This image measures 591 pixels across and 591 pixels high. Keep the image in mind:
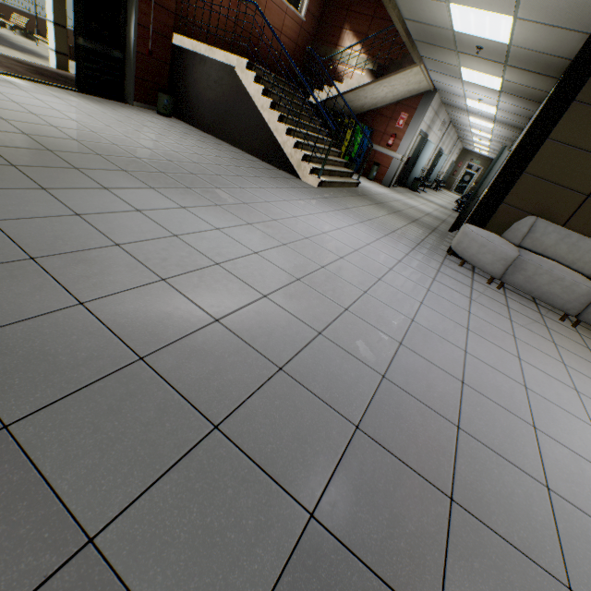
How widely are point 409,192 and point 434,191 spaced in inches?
296

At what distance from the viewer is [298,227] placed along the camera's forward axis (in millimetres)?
3822

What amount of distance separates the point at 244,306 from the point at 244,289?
0.69 feet

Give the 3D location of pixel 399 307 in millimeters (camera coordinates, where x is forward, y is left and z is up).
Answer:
(2844, -1000, -120)

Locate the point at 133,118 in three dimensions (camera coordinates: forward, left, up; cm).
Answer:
(601, 330, 360)

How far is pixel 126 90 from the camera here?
282 inches

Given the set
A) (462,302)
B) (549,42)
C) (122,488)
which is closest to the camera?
(122,488)

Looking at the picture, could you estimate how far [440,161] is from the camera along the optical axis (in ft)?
57.4

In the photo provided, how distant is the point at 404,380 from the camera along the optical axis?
6.40 feet

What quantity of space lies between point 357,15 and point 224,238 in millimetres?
12054

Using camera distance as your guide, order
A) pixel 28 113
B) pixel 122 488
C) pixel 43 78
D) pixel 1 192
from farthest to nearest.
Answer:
pixel 43 78 > pixel 28 113 > pixel 1 192 > pixel 122 488

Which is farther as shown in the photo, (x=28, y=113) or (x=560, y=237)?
(x=560, y=237)

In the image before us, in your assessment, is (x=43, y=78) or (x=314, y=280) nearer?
(x=314, y=280)

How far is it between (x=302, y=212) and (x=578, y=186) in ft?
13.6

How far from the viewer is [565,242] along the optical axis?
450 cm

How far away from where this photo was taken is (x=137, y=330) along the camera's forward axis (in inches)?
60.9

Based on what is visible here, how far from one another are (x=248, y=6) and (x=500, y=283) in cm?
991

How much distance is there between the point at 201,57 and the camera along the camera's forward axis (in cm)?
709

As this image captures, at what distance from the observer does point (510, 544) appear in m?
1.27

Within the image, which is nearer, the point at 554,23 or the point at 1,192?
the point at 1,192

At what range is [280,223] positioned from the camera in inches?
146

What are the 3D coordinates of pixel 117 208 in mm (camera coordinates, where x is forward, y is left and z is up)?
(2594, 1560, 766)

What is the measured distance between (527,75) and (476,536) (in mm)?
8129
